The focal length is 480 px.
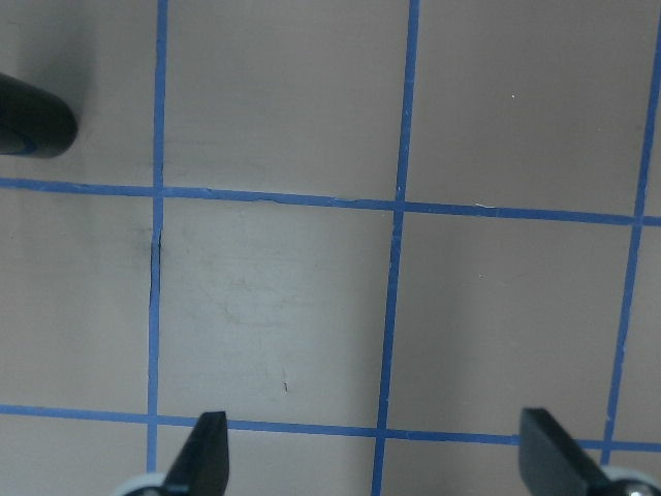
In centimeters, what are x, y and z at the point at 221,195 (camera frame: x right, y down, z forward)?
(-11.3, -5.1, 47.5)

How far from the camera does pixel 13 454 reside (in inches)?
19.85

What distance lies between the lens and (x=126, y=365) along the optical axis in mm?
494

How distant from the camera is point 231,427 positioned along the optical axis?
1.645 ft

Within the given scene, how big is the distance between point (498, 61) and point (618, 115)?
0.130m

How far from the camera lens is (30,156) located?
441mm

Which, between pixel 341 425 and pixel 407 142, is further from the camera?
pixel 341 425

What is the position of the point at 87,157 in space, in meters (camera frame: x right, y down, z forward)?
(-0.245, -0.088, 0.471)

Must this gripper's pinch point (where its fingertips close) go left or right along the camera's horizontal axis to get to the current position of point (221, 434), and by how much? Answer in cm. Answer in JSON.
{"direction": "left", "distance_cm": 4.5}

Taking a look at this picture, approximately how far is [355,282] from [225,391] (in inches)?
6.96

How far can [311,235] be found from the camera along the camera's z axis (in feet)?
1.573

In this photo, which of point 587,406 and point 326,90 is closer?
point 326,90

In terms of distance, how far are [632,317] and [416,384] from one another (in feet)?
0.760

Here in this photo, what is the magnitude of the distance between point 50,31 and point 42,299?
0.264m

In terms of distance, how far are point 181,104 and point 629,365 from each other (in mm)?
526

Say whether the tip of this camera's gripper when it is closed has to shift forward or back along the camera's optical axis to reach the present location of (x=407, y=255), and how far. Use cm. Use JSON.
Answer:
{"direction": "forward", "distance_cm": 32.2}

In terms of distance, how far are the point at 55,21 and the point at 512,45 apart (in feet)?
1.448

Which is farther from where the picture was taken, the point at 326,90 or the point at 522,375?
the point at 522,375

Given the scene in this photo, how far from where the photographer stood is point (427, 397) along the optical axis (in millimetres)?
498

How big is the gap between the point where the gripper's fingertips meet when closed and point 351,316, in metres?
0.329

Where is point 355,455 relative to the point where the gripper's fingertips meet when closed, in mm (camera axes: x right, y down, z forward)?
(10, 161, 344)

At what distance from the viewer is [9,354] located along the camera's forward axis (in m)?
0.492

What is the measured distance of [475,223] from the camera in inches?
18.85

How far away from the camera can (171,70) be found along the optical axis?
0.462 m

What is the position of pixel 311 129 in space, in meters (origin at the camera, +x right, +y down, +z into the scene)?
(-0.023, -0.115, 0.468)
